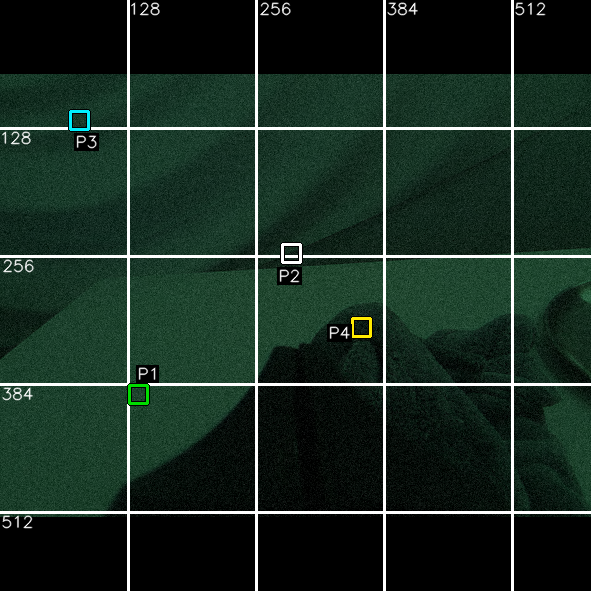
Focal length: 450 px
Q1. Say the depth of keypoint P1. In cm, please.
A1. Keypoint P1 sits about 48.3 centimeters away.

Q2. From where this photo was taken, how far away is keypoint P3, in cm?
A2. It's roughly 111.9 centimeters from the lens.

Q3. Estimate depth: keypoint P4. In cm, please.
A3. Around 31.0 centimeters.

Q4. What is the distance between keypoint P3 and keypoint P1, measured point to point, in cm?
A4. I'd say 88.7 centimeters.

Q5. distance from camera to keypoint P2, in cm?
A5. Somewhere near 118.2 centimeters.

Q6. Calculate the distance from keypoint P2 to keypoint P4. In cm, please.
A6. I'd say 87.8 centimeters.

